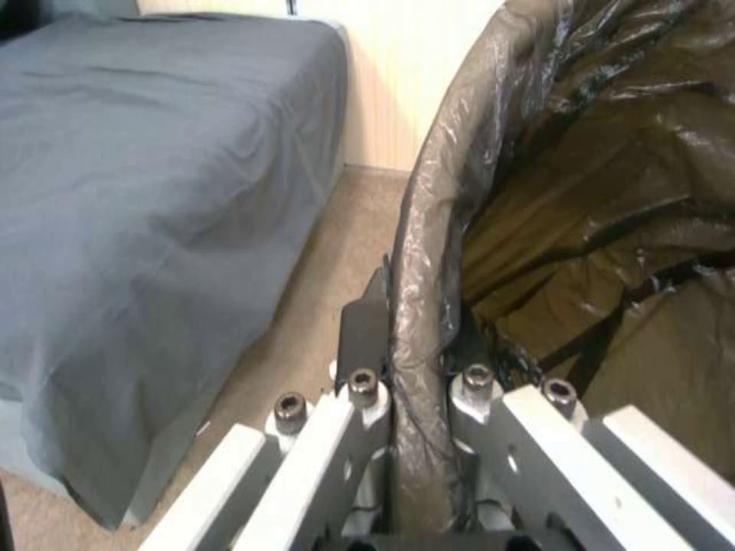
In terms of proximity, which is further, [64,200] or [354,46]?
[354,46]

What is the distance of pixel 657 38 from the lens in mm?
150

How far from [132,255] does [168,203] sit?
60mm

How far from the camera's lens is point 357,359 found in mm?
109

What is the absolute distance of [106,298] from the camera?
328 mm

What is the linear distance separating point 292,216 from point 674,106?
1.648 ft

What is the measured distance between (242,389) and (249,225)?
22.6cm

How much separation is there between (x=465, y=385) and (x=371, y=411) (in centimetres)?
2.5

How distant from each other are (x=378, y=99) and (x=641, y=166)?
80.4cm

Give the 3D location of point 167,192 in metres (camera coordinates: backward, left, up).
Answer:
(-0.395, 0.211, 0.071)

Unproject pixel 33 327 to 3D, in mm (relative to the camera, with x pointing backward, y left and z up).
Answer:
(-292, 262, -26)

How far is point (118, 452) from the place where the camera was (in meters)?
0.35

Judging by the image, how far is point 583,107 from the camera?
16.1 centimetres

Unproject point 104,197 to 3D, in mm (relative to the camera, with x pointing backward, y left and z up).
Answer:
(-371, 261, 64)

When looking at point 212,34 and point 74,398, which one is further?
point 212,34

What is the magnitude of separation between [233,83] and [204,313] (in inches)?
11.70

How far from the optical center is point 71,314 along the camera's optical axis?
1.006 ft

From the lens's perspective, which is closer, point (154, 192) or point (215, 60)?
point (154, 192)

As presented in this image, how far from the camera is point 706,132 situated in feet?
0.53

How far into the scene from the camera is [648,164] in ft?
0.58

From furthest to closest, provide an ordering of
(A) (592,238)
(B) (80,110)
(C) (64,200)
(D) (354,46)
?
(D) (354,46)
(B) (80,110)
(C) (64,200)
(A) (592,238)

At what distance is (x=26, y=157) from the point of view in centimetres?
42.8

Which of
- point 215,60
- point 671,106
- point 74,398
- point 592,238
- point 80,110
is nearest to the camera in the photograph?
point 671,106
